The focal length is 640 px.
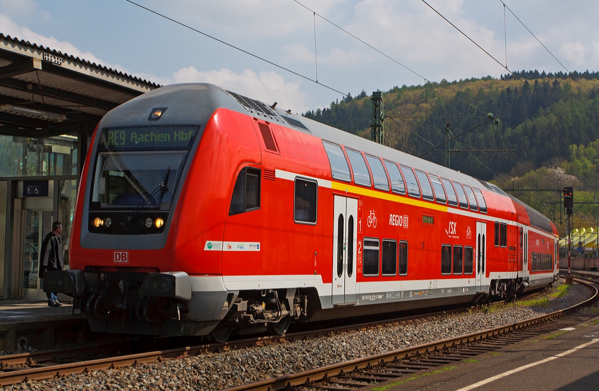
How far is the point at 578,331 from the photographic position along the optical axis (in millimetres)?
13750

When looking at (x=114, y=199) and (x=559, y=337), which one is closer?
(x=114, y=199)

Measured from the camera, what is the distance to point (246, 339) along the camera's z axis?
1000 cm

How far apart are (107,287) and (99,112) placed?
5.73 meters

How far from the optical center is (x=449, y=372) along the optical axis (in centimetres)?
848

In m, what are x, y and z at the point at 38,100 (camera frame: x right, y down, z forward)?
(-4.98, -1.82, 12.24)

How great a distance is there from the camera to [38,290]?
14.2 meters

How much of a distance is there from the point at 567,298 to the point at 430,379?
19.7 metres

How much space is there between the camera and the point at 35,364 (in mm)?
8164

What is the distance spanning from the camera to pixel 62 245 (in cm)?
1493

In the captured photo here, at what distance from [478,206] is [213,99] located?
11.5 meters

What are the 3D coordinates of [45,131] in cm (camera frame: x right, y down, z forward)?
(-559, -141, 1414)

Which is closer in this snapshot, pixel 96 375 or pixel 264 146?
pixel 96 375

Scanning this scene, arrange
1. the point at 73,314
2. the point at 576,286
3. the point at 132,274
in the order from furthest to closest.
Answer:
the point at 576,286
the point at 73,314
the point at 132,274

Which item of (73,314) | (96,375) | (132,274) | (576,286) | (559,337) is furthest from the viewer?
(576,286)

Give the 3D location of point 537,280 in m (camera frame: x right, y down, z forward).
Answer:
(10.08, 3.61, 27.20)

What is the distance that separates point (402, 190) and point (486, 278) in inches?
257

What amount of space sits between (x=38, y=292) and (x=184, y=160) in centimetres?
734

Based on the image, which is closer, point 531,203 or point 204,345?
point 204,345

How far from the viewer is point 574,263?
74.2m

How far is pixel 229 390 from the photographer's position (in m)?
6.59

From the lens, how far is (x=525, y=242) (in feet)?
78.8

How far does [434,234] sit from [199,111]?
8.05m
